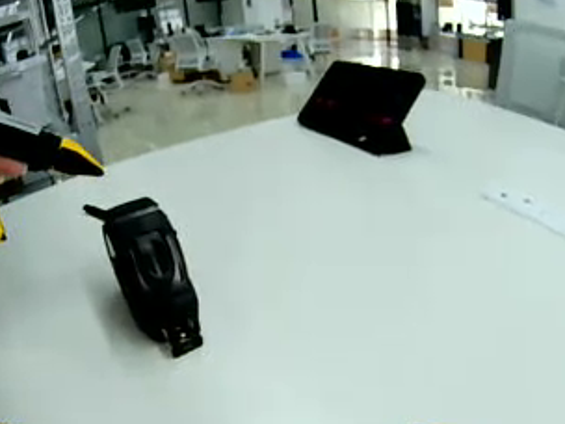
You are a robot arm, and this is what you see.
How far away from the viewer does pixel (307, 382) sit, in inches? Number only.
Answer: 9.0
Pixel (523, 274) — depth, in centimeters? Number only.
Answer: 30.6
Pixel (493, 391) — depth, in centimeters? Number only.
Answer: 20.9
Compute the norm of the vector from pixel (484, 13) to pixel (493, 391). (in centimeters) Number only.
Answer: 631.0
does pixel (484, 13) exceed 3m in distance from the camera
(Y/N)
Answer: Y.
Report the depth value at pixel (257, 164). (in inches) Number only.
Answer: 21.4
